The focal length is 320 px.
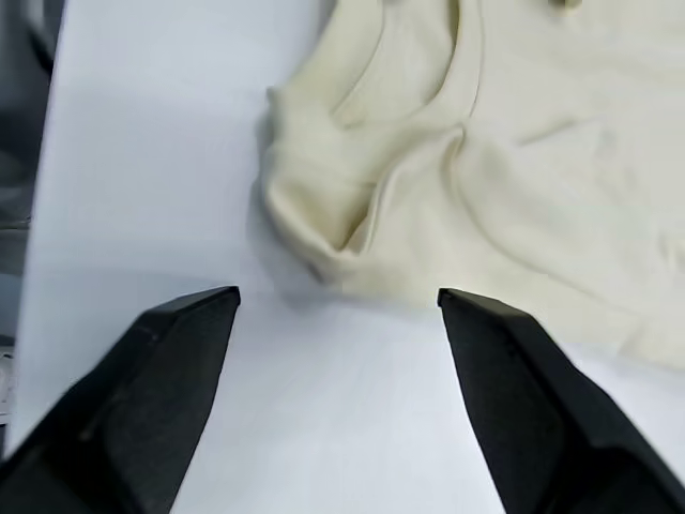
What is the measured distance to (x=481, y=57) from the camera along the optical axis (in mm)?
147

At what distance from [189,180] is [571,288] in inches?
6.91

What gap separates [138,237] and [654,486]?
129 mm

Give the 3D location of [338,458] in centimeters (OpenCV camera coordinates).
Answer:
(-0.1, 6.8, 12.1)

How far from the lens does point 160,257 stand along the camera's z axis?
104mm

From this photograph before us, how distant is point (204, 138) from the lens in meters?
0.111

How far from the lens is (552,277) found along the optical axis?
0.513 feet

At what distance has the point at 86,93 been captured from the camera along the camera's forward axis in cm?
10.1

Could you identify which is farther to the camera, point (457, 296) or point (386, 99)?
point (386, 99)

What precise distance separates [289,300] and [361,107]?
7.7cm

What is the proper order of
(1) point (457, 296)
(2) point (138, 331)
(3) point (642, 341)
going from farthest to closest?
(3) point (642, 341)
(1) point (457, 296)
(2) point (138, 331)

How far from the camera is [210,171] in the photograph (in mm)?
110

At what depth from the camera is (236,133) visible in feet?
0.372

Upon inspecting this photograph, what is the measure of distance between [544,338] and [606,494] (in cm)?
2.5

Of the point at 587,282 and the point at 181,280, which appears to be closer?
the point at 181,280

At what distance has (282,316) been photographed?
4.50 inches

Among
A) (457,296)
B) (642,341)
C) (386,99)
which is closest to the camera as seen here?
(457,296)

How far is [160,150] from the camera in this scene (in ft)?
0.351

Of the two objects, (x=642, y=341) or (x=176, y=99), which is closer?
(x=176, y=99)

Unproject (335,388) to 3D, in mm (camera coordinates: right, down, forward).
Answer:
(-2, 42, 121)

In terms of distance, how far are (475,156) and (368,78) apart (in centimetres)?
5.5

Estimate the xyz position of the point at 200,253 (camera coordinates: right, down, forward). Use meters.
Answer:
(-0.047, -0.007, 0.107)

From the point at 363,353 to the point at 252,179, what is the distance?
75mm
